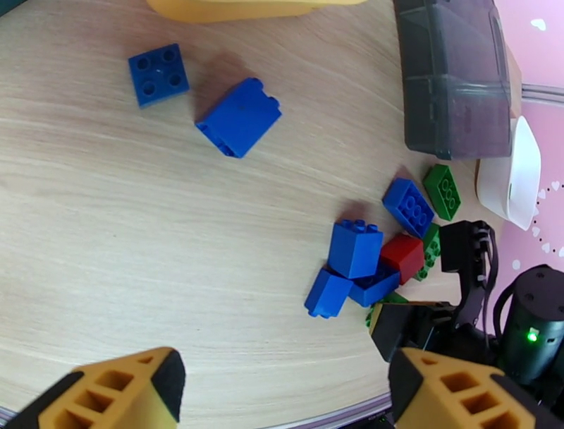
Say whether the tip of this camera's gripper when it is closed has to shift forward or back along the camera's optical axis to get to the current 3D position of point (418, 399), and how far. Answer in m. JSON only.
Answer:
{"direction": "back", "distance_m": 0.022}

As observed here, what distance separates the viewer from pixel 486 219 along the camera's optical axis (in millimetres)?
423

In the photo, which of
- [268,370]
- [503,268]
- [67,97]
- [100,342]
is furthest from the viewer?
[503,268]

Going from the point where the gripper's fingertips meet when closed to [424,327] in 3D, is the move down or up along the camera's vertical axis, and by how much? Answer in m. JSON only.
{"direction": "down", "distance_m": 0.036}

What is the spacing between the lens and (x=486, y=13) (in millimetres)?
224

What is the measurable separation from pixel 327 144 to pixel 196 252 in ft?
0.426

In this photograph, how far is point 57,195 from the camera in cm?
14.4

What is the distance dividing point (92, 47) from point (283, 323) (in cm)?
26.6

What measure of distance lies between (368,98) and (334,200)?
9.7 centimetres

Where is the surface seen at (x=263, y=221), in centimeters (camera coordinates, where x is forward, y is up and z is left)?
(22.0, -0.1, 1.5)

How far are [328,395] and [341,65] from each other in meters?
0.366

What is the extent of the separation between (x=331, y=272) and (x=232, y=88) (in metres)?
0.171

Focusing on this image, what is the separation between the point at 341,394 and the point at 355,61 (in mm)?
387

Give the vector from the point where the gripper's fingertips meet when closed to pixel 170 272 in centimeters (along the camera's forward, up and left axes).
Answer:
(10.5, 1.2, 8.2)

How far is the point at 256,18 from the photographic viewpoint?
0.175m

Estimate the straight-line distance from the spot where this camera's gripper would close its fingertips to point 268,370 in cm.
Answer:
19.8

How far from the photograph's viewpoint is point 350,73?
22.3cm

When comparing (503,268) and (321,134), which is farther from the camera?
(503,268)

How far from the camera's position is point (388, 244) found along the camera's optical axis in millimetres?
293

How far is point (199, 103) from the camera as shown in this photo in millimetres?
176

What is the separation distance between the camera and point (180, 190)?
185 mm

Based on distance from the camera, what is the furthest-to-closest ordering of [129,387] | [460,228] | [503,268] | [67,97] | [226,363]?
[503,268] > [226,363] > [460,228] > [67,97] > [129,387]

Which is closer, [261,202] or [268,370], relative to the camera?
[261,202]

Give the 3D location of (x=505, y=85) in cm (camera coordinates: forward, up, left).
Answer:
(26.9, 17.9, -29.4)

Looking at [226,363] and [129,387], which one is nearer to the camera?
[129,387]

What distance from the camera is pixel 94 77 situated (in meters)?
0.137

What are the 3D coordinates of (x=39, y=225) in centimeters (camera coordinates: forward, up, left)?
(14.1, -0.3, 16.1)
